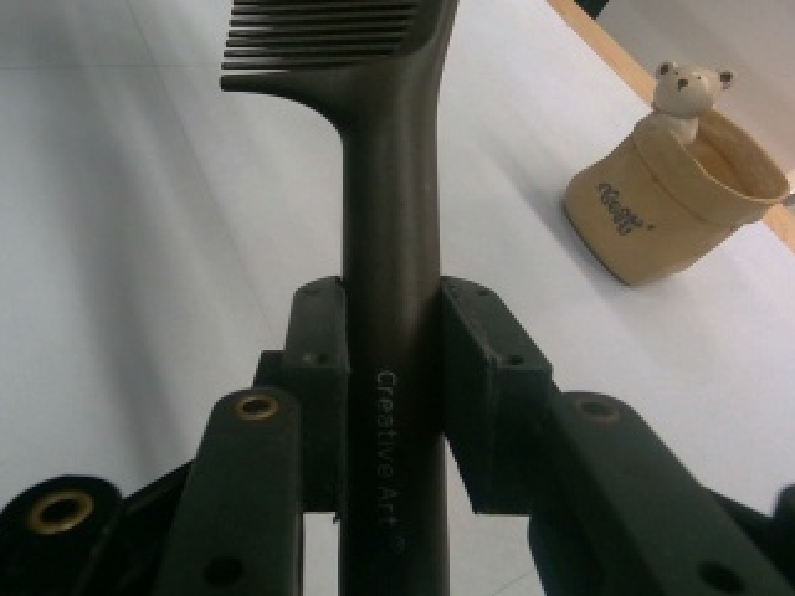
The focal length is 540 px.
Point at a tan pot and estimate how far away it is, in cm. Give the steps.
Position in the image: (667, 197)
Opposite edges: (628, 138), (714, 246)
Apparent span = √((714 − 628)² + (246 − 138)²) = 138 px
True span ≈ 7.3 cm
Depth = focal length × true span ÷ apparent span = 540 × 7.3 ÷ 138 = 28.6 cm
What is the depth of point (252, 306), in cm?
23.4
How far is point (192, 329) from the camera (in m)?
0.221
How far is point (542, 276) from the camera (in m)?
0.299
